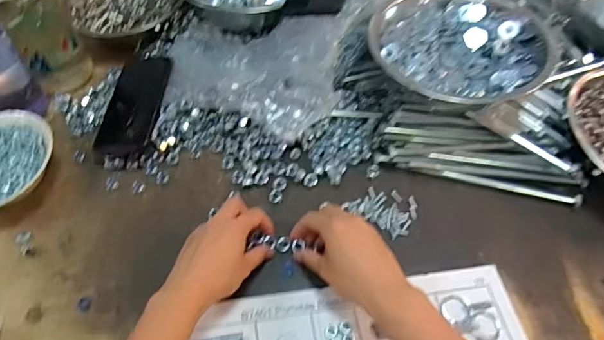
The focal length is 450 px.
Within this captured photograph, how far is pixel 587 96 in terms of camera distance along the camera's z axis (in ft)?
1.972

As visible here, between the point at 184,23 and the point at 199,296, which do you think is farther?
the point at 184,23

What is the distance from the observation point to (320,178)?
0.585 metres

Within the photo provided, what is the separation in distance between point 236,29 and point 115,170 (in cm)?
28.7

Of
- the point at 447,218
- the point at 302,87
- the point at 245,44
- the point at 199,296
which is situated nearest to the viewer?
the point at 199,296

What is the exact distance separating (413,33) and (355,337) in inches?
14.69

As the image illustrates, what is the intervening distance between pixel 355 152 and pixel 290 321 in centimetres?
23.0

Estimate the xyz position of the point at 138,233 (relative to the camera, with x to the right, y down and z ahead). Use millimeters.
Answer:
(-202, 78, 546)

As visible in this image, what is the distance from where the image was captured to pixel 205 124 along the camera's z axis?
2.023ft

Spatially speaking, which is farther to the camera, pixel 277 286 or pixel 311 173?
pixel 311 173

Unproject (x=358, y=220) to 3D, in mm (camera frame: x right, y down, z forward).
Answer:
(58, 52, 480)

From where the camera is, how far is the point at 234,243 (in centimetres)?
45.9

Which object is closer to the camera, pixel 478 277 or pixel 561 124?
pixel 478 277

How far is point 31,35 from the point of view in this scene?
590 mm

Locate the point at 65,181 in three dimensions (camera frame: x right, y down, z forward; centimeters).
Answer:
(-31.7, 1.6, 58.2)

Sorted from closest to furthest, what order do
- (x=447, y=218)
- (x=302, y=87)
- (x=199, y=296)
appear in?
1. (x=199, y=296)
2. (x=302, y=87)
3. (x=447, y=218)

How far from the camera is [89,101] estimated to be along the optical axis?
645mm

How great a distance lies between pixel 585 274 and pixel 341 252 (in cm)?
28.8

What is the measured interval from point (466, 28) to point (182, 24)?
43.3cm

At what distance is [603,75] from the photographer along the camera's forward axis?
2.020 ft

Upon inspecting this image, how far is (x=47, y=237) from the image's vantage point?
537 mm

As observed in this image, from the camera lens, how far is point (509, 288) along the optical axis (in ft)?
1.718

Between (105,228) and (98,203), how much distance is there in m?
0.039
